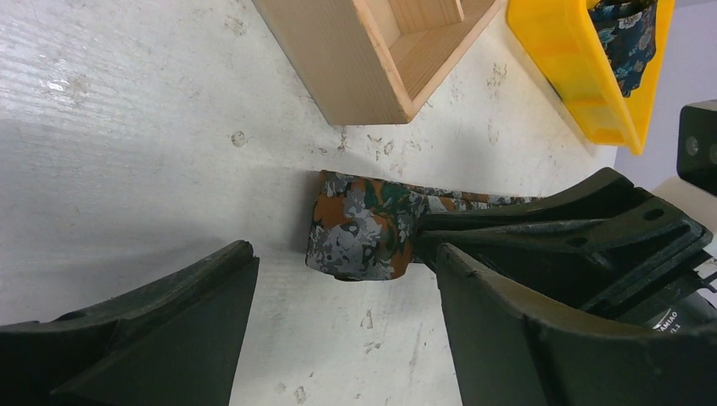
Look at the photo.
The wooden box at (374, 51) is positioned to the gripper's right.
